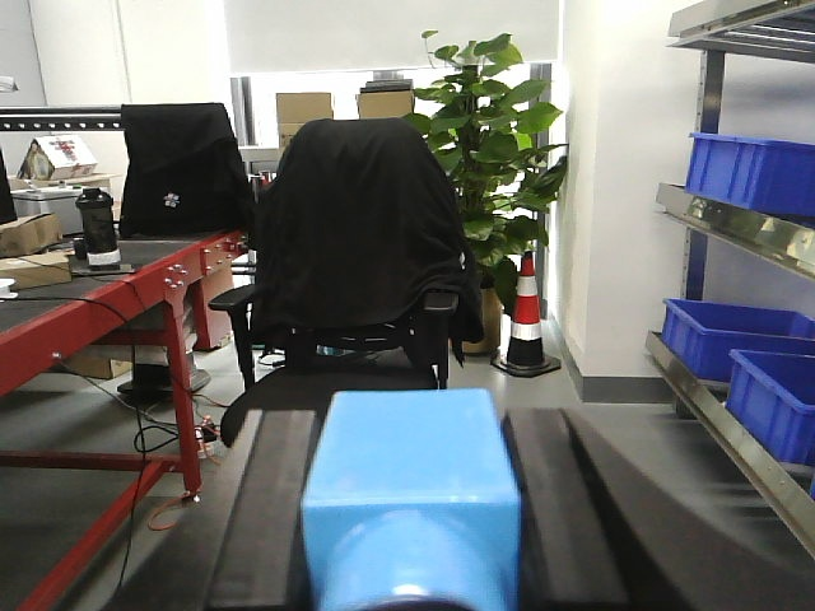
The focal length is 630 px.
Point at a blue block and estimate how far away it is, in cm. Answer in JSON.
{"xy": [411, 499], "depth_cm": 7.9}
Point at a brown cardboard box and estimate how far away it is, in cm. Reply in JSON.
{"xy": [32, 270], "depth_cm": 157.0}
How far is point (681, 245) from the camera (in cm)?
222.2
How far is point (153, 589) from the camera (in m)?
0.068
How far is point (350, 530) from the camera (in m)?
0.079
